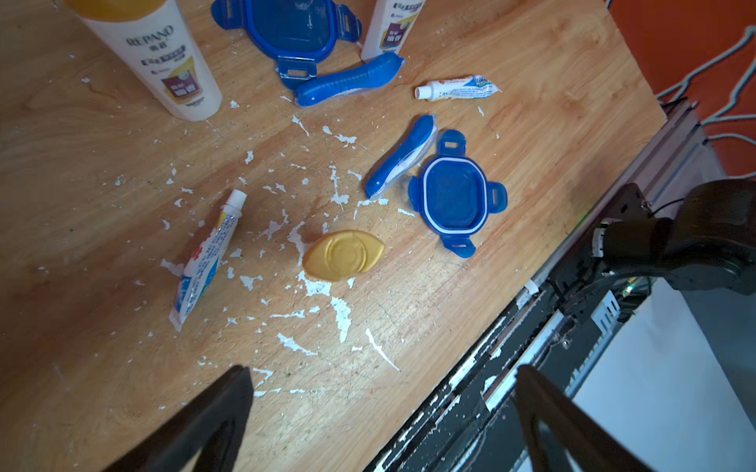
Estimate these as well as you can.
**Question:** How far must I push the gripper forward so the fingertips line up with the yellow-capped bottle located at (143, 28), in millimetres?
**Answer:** 98 millimetres

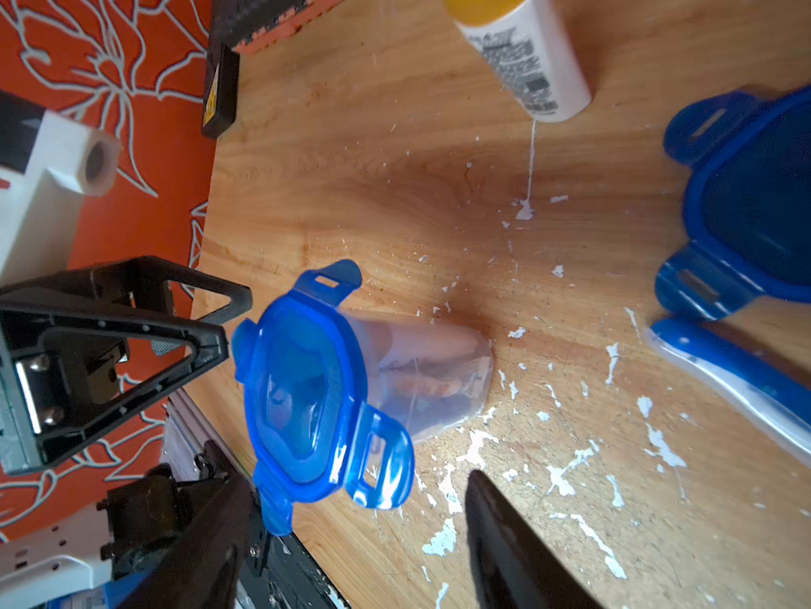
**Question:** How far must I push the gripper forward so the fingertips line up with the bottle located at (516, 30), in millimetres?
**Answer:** 121 millimetres

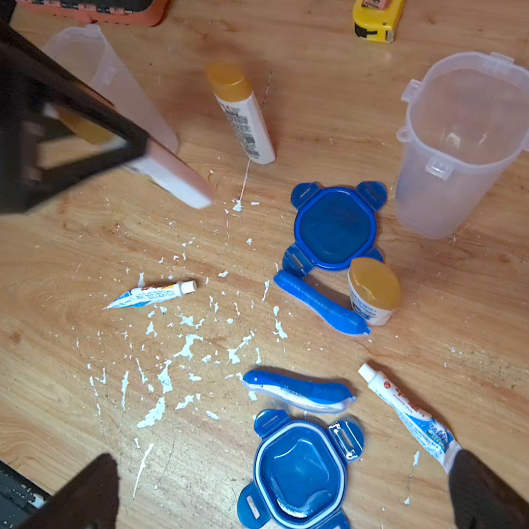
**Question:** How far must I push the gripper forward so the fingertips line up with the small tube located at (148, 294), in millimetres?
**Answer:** 261 millimetres

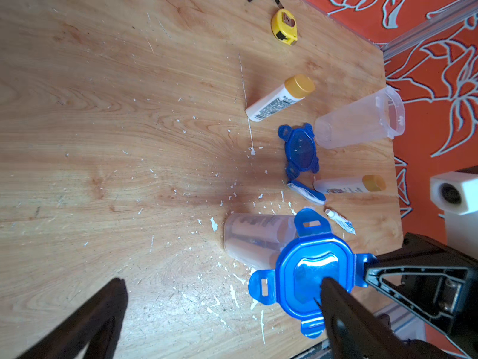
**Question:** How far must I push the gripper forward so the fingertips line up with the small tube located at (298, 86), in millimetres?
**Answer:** 225 millimetres

